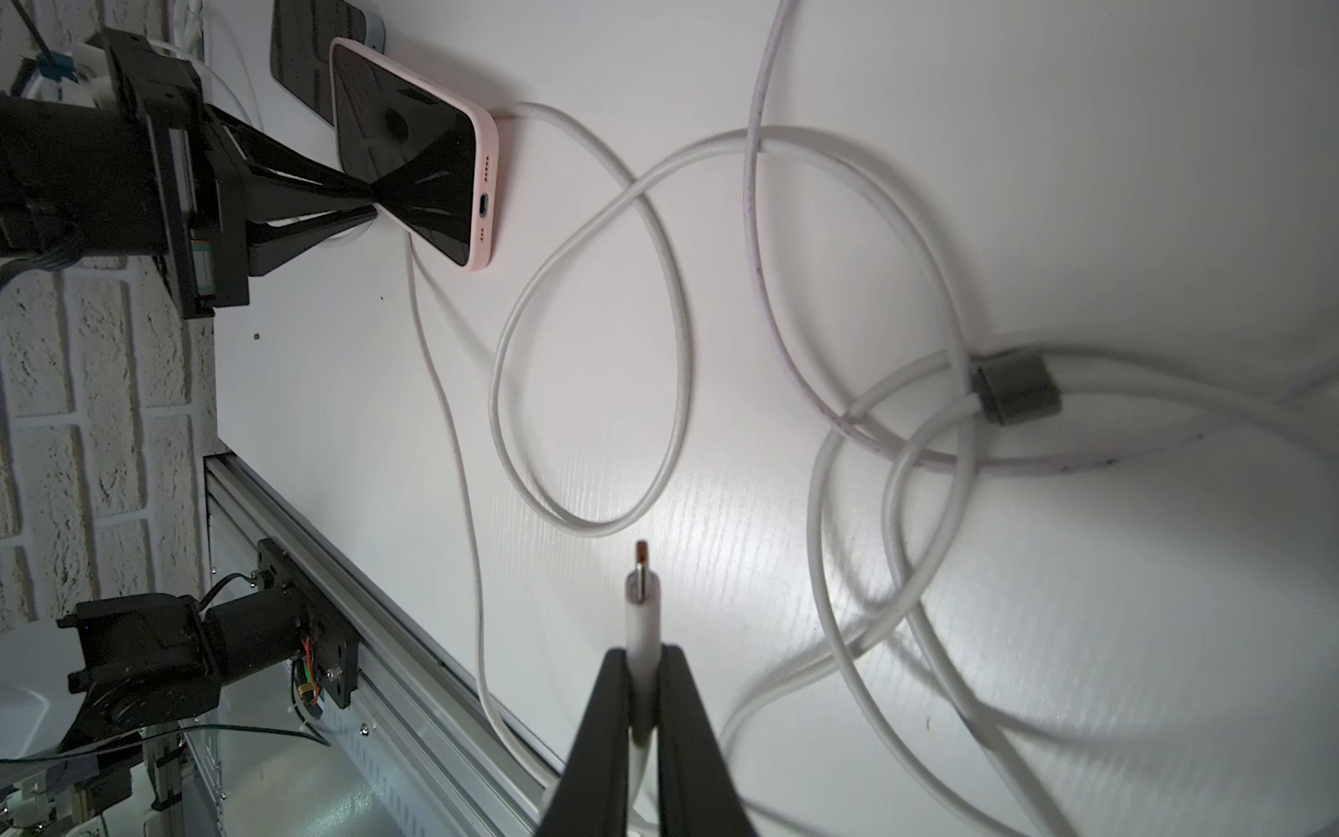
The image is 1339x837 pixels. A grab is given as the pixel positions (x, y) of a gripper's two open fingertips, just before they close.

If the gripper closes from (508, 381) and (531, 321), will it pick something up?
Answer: No

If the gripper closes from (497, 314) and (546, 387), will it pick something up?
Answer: Yes

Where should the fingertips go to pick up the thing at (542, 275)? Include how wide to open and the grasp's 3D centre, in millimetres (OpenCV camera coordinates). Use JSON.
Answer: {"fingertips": [[500, 317], [545, 375]], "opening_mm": 44, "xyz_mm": [-65, -31, 241]}

